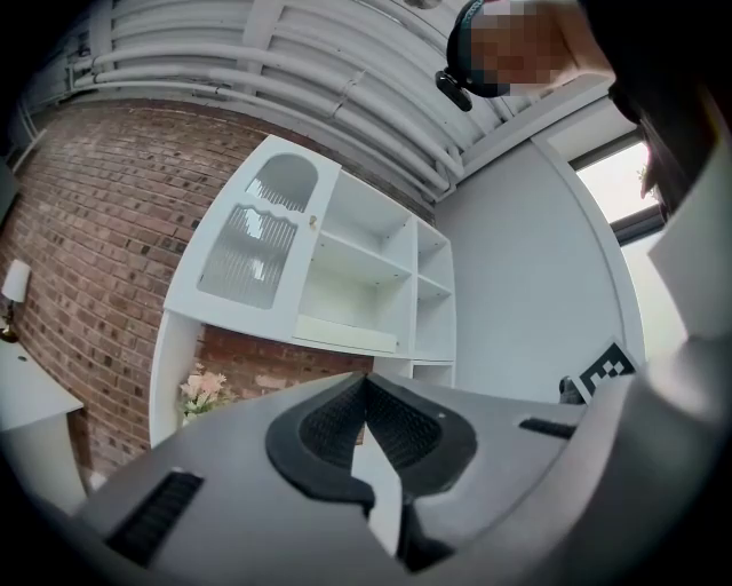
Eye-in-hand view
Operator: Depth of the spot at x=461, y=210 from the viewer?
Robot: Looks like 134.0 cm.
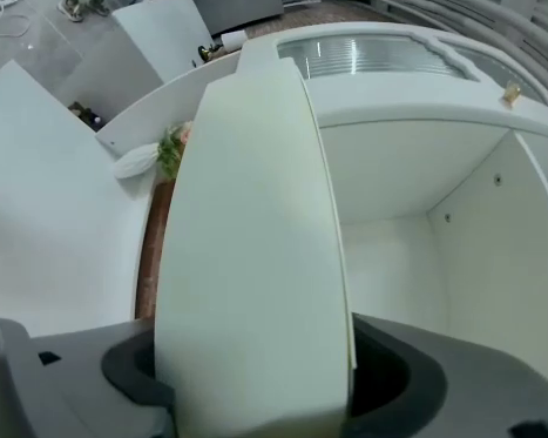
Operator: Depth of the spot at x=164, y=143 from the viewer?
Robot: Looks like 37.7 cm.
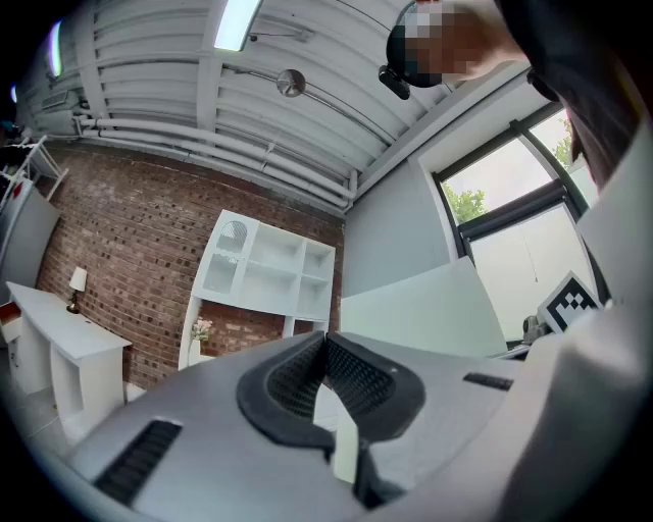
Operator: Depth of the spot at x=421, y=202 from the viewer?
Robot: Looks like 114.8 cm.
